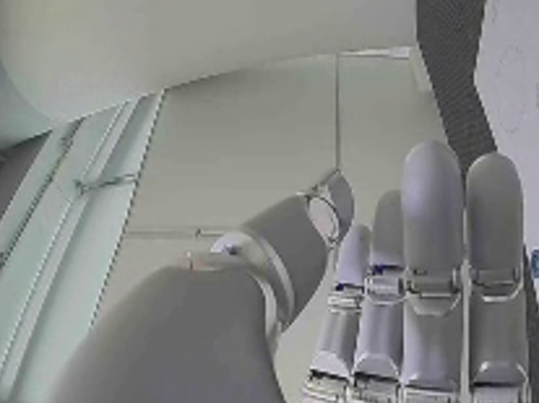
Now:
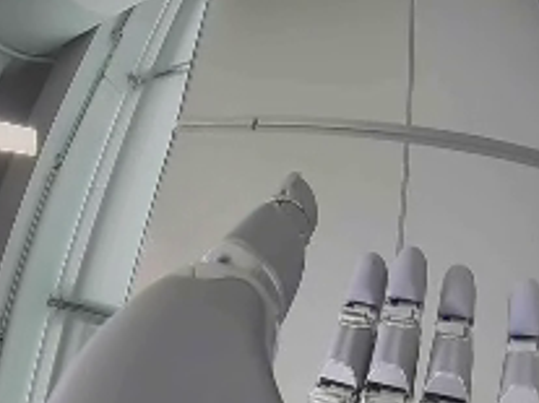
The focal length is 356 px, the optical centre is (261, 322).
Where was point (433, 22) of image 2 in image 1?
[358, 137]
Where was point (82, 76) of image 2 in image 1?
[31, 178]
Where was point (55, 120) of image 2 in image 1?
[3, 218]
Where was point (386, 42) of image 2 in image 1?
[316, 158]
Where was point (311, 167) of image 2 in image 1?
hidden
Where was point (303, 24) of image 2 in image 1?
[241, 142]
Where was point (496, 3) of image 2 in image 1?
[414, 116]
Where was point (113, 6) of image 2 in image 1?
[66, 114]
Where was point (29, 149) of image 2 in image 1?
out of view
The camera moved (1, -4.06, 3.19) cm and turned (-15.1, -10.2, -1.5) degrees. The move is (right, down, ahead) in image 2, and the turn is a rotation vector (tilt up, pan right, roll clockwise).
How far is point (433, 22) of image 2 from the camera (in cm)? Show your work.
Same point in image 1: (358, 137)
Lens distortion: too large to triangulate
Estimated depth ≈ 98.0 cm
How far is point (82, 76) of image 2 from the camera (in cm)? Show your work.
Same point in image 1: (31, 178)
Lens distortion: too large to triangulate
Estimated depth ≈ 148.6 cm
